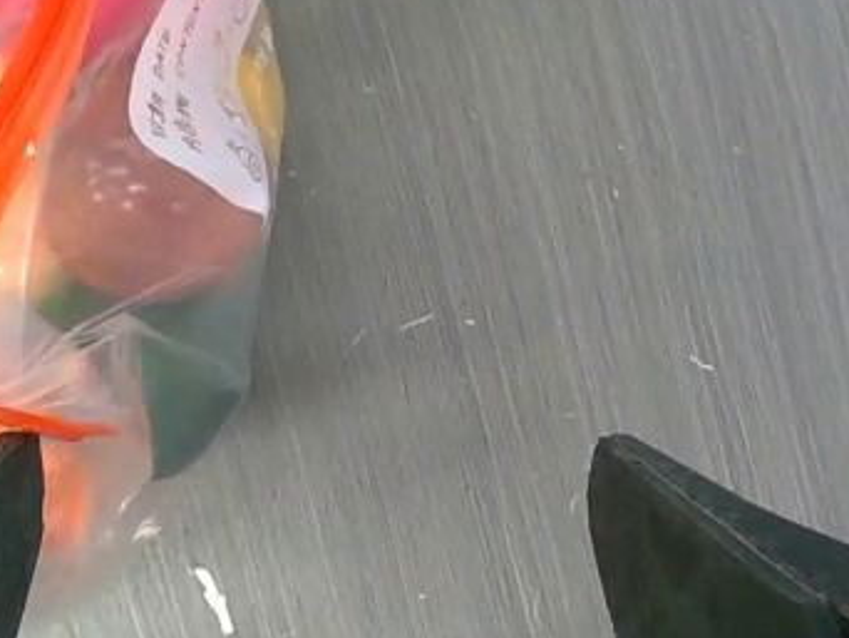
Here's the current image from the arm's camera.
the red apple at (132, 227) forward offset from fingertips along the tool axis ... 8 centimetres
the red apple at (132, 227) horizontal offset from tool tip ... 4 centimetres to the left
